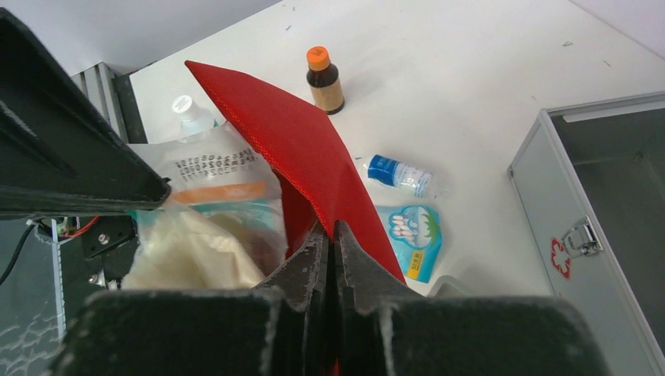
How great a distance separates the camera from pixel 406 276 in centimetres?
36.8

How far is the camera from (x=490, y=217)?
39.7 cm

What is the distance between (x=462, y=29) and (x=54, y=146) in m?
0.575

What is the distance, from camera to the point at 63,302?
43.2 centimetres

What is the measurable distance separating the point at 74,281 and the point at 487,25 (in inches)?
27.99

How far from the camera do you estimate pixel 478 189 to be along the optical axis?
0.416m

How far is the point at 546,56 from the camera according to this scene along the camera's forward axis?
49.0cm

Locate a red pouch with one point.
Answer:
(290, 133)

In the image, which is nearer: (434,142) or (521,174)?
(521,174)

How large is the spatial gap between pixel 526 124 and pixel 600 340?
0.271 metres

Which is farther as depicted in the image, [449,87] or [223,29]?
[223,29]

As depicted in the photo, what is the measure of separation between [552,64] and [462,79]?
12.8 centimetres

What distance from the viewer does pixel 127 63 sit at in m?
0.673

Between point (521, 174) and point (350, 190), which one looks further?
point (521, 174)

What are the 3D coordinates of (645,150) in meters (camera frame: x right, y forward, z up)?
(0.358, 0.385, 0.044)

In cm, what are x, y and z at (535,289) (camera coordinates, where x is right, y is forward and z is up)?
(21.2, 35.5, -10.8)

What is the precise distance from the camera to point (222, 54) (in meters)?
0.609

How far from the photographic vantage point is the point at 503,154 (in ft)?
1.413
